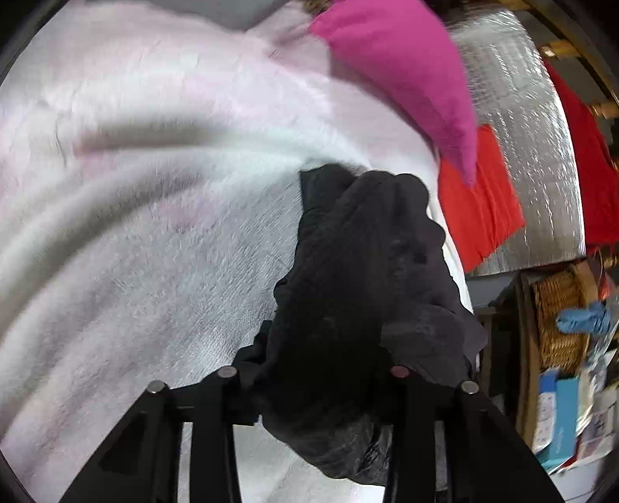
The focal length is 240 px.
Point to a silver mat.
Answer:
(537,133)

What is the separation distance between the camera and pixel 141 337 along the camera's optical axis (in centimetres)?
8.6

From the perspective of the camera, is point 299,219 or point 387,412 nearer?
point 387,412

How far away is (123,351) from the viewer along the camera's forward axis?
0.078m

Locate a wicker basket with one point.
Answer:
(549, 341)

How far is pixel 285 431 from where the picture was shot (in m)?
0.076

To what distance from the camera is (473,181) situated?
0.365 meters

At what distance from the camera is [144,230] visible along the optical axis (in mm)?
102

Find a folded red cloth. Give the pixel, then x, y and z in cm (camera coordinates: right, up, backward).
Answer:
[482,208], at (52.2, 13.8, -58.0)

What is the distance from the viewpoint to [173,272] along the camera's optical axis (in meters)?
0.108

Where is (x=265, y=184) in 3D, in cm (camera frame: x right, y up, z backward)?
(-3.1, 4.8, -16.4)

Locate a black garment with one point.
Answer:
(369, 251)

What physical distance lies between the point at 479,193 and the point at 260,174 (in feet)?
2.240

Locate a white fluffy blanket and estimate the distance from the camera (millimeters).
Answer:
(153, 231), 105 millimeters

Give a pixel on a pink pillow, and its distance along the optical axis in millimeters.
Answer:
(400, 67), 195 millimeters

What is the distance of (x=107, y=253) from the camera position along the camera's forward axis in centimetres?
8.5

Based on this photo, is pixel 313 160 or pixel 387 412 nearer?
pixel 387 412

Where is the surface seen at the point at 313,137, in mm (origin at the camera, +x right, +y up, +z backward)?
(4, 114, -221)

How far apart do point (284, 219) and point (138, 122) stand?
0.398 ft

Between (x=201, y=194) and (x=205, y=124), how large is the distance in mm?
54

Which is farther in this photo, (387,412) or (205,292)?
(205,292)

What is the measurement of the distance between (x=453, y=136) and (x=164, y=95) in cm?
36.1

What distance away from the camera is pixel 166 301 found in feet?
0.331
